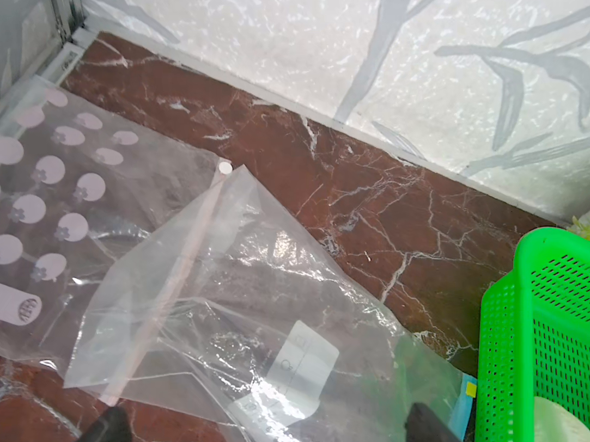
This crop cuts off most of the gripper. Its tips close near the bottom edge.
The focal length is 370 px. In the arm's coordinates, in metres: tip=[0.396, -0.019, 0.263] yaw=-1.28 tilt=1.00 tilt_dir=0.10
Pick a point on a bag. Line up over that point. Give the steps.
Bag: pixel (231, 329)
Where the gripper would land: (189, 432)
Offset right in the picture ≈ 0.032 m
Offset up in the picture ≈ 0.081 m
Picture right, in the arm's axes = (cos(yaw), sin(yaw)) = (cos(-1.28), sin(-1.28)) = (0.287, -0.958)
Picture up, in the arm's axes = (-sin(yaw), cos(yaw)) = (0.958, 0.287)
Move = offset right * picture right + offset up * picture up = 0.032 * (0.287, -0.958) + 0.081 * (0.958, 0.287) = (0.087, -0.007) m
Goal = tip + move = (0.396, -0.019) + (0.087, -0.007) = (0.483, -0.026) m
Length of the move = sqrt(0.087^2 + (-0.007)^2) = 0.087 m
Already lined up (within 0.02 m)? 0.087 >= 0.02, so no
